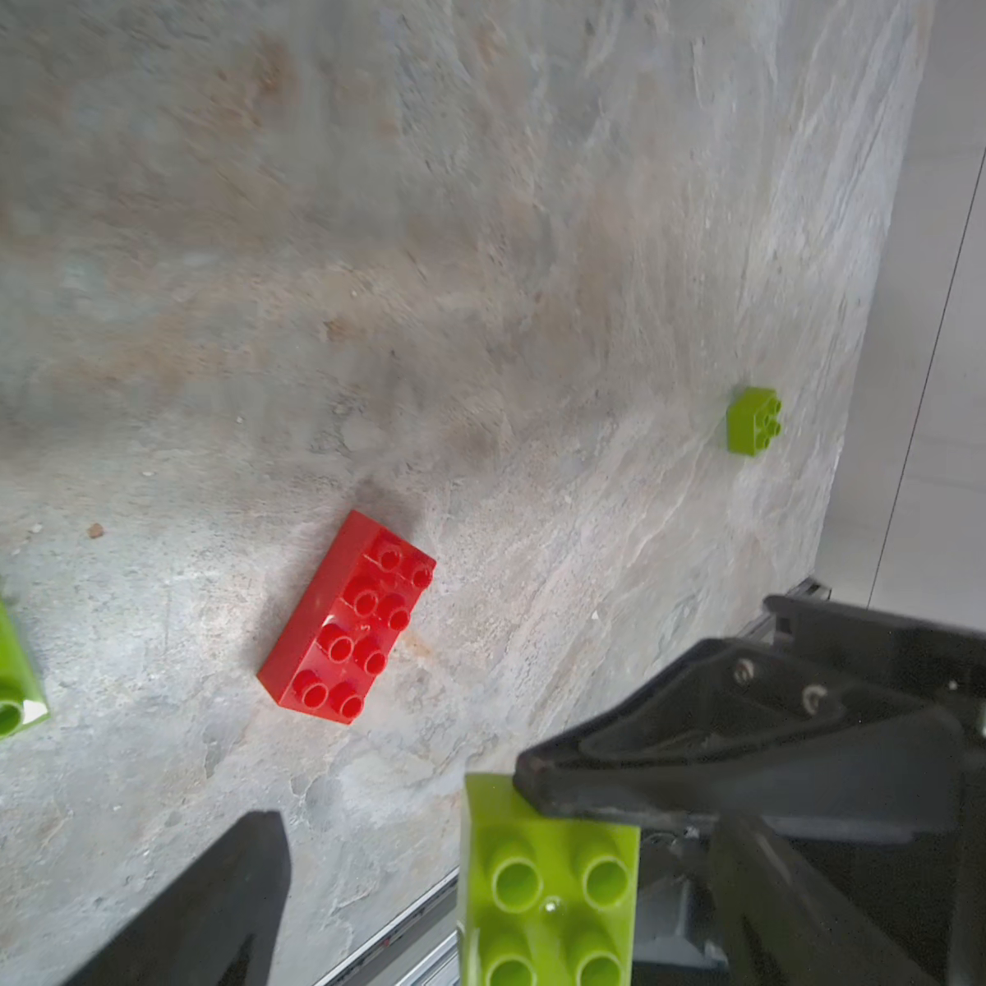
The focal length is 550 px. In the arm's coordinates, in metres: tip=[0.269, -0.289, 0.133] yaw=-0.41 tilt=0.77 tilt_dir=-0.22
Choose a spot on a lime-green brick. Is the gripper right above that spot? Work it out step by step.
Lime-green brick: pixel (547, 886)
Going straight down, the gripper lands at: (479, 807)
Offset right in the picture: about 0.008 m
Offset up in the picture: about -0.015 m
Picture right, in the arm's axes = (cos(yaw), sin(yaw)) = (cos(-0.41), sin(-0.41)) = (0.917, -0.399)
Picture up, in the arm's axes = (-sin(yaw), cos(yaw)) = (0.399, 0.917)
Move = offset right * picture right + offset up * picture up = 0.008 * (0.917, -0.399) + (-0.015) * (0.399, 0.917) = (0.001, -0.017) m
Target = tip + move = (0.269, -0.289) + (0.001, -0.017) = (0.270, -0.306) m
Distance to move = sqrt(0.001^2 + (-0.017)^2) = 0.017 m
Lined up (within 0.02 m)? 0.017 < 0.02, so yes
